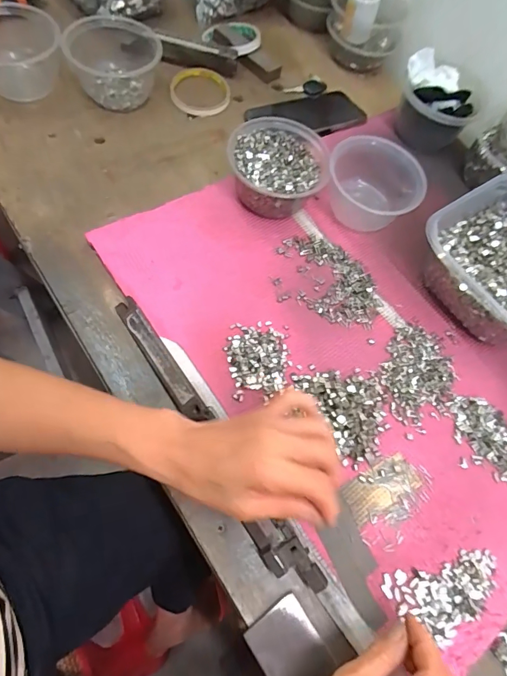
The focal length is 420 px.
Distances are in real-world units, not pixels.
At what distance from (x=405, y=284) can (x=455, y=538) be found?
0.878 feet

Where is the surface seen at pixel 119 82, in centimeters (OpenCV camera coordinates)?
(-17.5, -33.2, 55.2)

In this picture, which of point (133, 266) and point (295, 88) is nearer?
point (133, 266)

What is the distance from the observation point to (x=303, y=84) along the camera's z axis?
2.058 ft

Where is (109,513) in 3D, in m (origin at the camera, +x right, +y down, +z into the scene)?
(-0.184, 0.223, 0.529)

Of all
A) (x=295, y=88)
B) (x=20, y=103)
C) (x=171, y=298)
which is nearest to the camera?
(x=171, y=298)

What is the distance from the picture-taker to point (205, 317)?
0.43 m

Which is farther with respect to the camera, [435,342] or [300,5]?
[300,5]

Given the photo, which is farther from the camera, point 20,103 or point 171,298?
point 20,103

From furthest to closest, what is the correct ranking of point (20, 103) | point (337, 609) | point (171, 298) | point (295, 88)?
point (295, 88) → point (20, 103) → point (171, 298) → point (337, 609)

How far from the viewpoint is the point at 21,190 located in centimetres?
47.1

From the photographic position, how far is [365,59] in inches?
25.57

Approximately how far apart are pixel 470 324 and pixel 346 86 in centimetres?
44.9

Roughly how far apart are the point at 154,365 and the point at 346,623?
273mm

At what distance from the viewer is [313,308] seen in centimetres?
45.5

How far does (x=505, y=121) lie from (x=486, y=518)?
461 mm

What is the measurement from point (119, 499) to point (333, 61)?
2.336ft

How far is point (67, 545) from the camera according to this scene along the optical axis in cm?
48.6

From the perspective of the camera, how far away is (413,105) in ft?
1.84

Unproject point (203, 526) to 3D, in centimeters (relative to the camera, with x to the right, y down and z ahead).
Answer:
(-4.3, 16.3, 35.8)

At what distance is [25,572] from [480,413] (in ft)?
1.67

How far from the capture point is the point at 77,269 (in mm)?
451

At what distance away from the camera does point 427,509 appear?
1.244 ft
